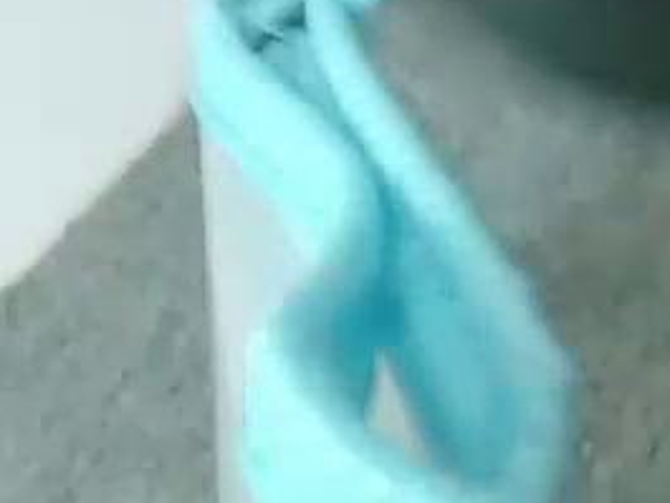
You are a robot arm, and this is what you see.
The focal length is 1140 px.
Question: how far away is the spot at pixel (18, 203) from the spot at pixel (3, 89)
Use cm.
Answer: 4.9 cm

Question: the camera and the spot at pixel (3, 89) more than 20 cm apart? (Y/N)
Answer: Y

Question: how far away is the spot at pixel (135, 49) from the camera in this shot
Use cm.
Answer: 38.6 cm

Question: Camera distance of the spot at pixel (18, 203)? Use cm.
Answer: 37.6 cm

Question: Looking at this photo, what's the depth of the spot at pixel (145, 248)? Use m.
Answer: 0.343 m

